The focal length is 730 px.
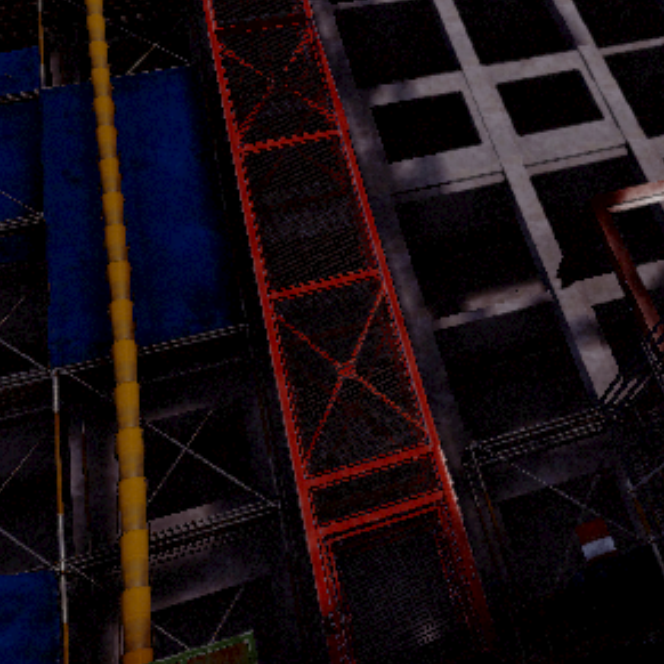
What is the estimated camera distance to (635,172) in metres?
20.3

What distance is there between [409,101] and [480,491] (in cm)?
1181

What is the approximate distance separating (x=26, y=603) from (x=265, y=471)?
4912mm

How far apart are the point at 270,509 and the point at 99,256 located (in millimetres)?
7050

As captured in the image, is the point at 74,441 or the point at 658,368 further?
the point at 74,441

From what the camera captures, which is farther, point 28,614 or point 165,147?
point 165,147

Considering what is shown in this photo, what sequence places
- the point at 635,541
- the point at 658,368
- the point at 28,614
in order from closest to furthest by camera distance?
the point at 658,368 → the point at 28,614 → the point at 635,541

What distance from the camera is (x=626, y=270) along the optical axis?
563 inches

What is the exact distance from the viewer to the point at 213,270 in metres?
17.6

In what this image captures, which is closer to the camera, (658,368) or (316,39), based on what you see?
(658,368)

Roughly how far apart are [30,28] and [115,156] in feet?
25.3

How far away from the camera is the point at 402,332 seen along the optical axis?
1534 centimetres

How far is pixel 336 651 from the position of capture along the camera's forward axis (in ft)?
43.2

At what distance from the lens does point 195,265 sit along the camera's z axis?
17676mm

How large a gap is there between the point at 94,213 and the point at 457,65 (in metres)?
11.7

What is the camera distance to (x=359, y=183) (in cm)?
1691

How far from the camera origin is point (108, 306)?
16978mm

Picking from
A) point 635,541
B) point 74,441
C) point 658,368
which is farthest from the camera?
point 635,541

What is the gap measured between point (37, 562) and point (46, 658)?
713 cm

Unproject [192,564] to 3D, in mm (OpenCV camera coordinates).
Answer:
(-2722, 4779, 16971)

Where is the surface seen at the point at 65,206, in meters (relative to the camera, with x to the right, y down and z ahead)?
(-6.18, -3.12, 18.63)

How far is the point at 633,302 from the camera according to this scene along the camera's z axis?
14401 mm

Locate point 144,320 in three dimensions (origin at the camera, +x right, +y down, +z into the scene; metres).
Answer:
(-3.95, -0.37, 17.23)
